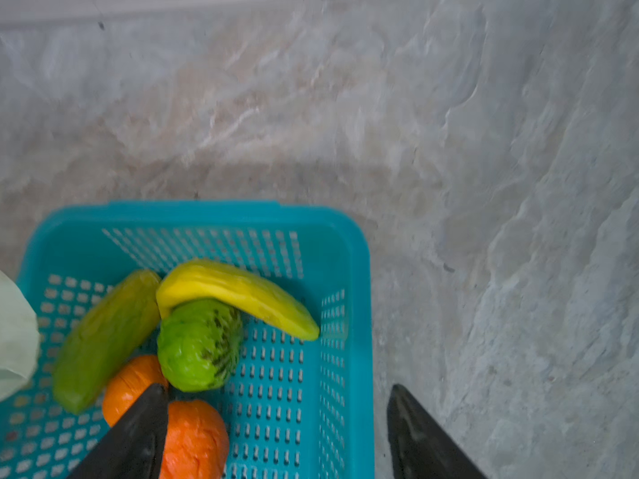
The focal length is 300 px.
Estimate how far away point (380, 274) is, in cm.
29.2
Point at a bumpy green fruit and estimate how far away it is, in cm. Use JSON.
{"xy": [199, 350], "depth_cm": 23.2}
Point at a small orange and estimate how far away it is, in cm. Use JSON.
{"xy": [129, 380], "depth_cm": 25.0}
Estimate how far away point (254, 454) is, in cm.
26.4
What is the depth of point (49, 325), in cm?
24.3
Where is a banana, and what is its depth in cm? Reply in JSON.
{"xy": [236, 295], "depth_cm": 25.5}
